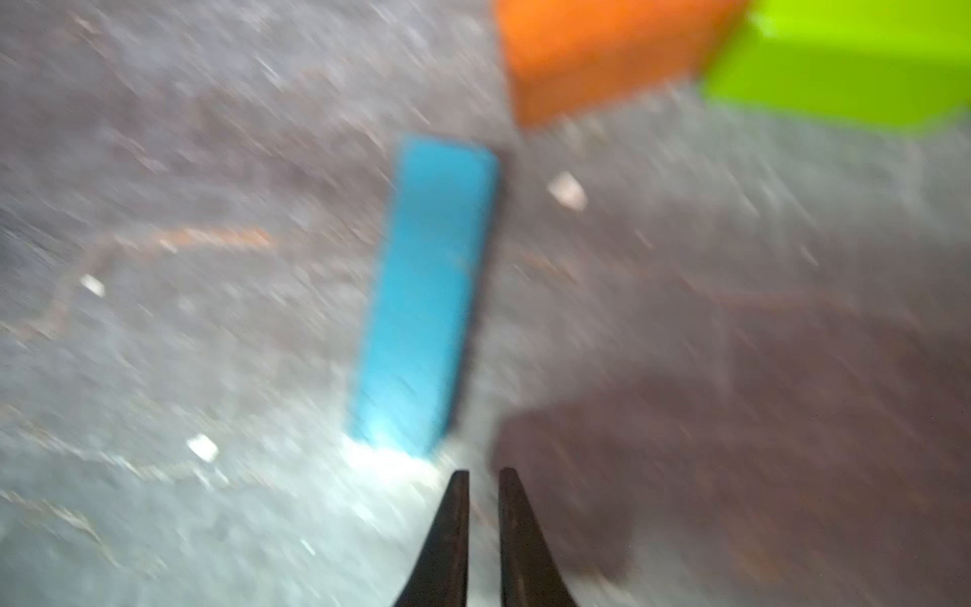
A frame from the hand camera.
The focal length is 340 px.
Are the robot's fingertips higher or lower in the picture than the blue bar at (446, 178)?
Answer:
Lower.
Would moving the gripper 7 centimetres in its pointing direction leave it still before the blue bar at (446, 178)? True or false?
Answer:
False.
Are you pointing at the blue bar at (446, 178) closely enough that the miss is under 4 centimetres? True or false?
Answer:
False.
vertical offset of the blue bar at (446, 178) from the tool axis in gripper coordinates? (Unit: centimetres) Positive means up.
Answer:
7.1
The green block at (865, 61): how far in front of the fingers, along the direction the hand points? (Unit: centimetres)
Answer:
3.6
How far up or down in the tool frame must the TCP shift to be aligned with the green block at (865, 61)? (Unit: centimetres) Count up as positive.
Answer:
9.9
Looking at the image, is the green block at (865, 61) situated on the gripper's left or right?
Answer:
right
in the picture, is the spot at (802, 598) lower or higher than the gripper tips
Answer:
Lower.
